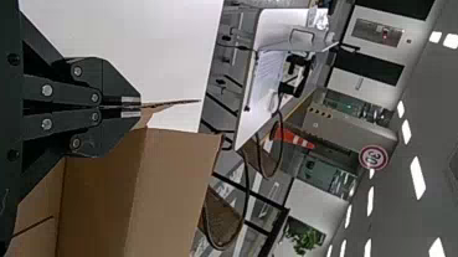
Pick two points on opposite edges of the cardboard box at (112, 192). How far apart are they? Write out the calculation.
Real span ≈ 14.3 cm
Edge pixels: (63, 189), (202, 200)
Apparent span = √((202 - 63)² + (200 - 189)²) = 139 px
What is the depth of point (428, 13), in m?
8.142
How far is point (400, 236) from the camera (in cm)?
463.9
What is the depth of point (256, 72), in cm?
103.4
